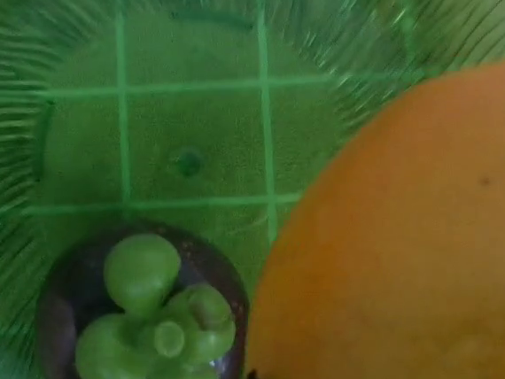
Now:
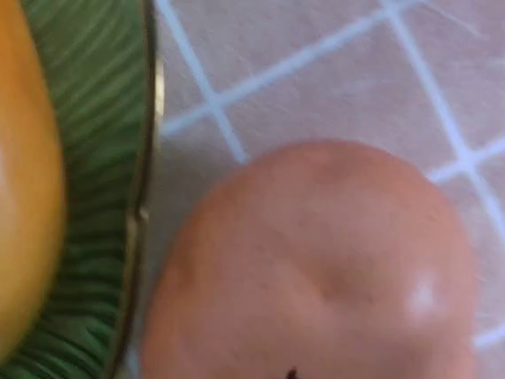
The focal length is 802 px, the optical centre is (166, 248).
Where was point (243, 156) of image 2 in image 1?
out of view
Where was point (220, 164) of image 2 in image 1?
out of view
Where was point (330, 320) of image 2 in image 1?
out of view
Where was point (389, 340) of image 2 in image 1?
out of view
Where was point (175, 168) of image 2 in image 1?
out of view
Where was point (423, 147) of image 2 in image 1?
out of view
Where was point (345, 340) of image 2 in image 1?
out of view
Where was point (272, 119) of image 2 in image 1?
out of view
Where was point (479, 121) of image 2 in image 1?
out of view
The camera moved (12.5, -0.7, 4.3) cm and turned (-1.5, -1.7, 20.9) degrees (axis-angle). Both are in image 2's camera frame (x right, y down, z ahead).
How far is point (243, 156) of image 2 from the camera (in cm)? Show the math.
Match in image 1: out of view, so can't triangulate
Estimated depth ≈ 20.3 cm
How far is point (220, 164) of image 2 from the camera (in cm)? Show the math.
Match in image 1: out of view, so can't triangulate
Estimated depth ≈ 20.4 cm
